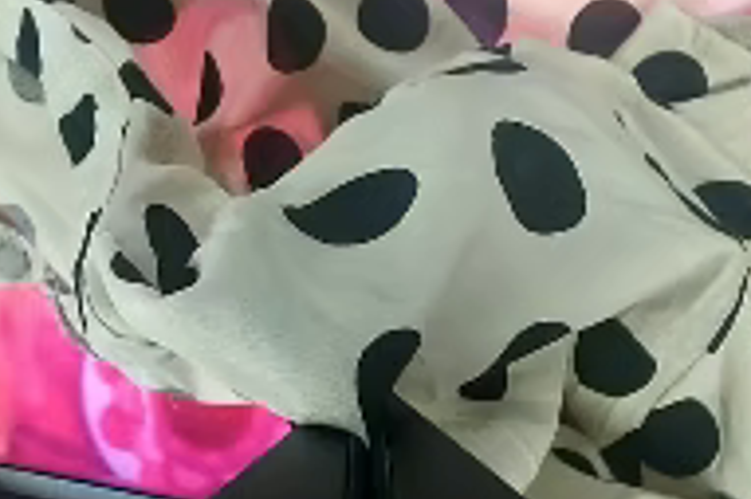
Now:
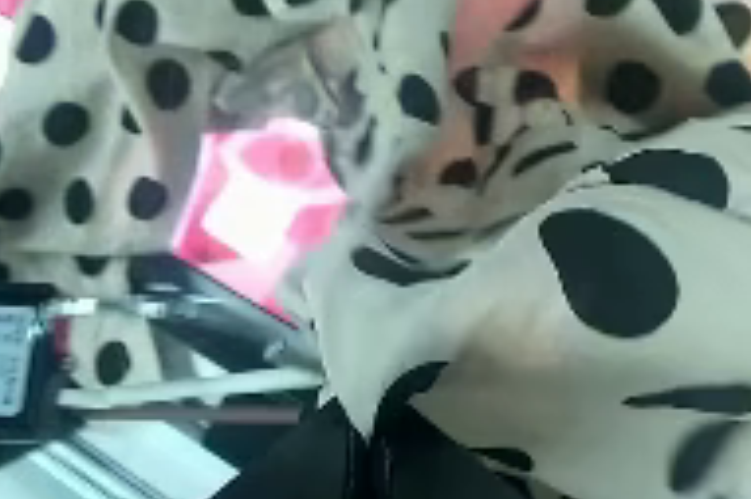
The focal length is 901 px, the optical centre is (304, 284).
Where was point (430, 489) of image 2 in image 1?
on the gripper
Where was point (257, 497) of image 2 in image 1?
on the gripper
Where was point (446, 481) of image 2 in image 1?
on the gripper
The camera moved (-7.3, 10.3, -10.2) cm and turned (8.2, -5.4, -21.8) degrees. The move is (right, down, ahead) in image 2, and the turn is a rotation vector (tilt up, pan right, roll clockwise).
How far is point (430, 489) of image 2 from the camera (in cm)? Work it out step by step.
In image 1: it moves with the camera, so can't triangulate
Depth ≈ 12.0 cm
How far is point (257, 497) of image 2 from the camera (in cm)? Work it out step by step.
In image 1: it moves with the camera, so can't triangulate
Depth ≈ 11.6 cm
